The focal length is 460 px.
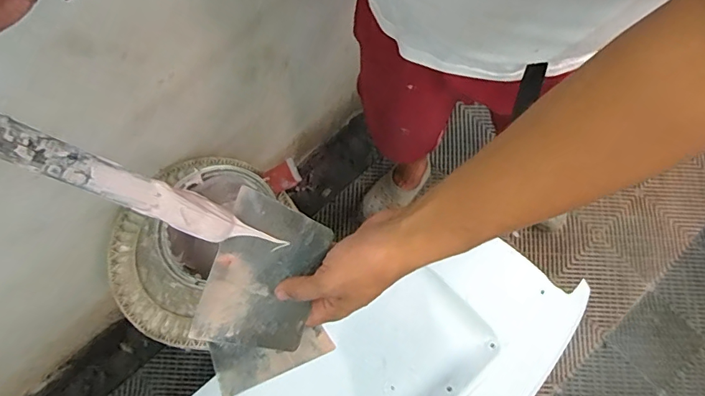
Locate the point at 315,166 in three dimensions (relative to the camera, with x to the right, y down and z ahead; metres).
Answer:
(-0.124, -0.105, 1.517)

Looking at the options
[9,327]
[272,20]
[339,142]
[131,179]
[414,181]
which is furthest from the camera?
[339,142]

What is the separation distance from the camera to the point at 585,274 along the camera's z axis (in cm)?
131.9

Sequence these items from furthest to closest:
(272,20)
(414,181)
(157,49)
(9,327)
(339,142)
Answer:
(339,142), (414,181), (9,327), (272,20), (157,49)

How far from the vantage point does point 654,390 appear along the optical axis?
48.79 inches

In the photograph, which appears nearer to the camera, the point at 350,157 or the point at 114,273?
the point at 114,273

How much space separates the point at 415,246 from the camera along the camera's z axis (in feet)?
1.154

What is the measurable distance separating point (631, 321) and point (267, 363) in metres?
1.228

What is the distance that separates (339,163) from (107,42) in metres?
1.091

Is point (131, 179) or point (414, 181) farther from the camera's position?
point (414, 181)

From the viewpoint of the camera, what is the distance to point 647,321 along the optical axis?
1.293 m

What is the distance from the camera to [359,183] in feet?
4.409

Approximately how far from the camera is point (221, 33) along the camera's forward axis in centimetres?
64.0

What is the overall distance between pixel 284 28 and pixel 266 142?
355 mm

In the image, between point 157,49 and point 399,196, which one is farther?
point 399,196

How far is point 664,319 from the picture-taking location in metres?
1.289

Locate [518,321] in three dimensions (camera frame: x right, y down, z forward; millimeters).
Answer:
(312, 231, 853)

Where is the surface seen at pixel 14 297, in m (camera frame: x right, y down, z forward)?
(-0.558, 0.164, 0.745)

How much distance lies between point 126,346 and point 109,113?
1055 mm

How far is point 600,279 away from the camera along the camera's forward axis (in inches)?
51.96

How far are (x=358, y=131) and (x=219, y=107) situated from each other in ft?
2.887

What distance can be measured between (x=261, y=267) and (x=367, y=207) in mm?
883

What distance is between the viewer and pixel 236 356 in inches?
18.11
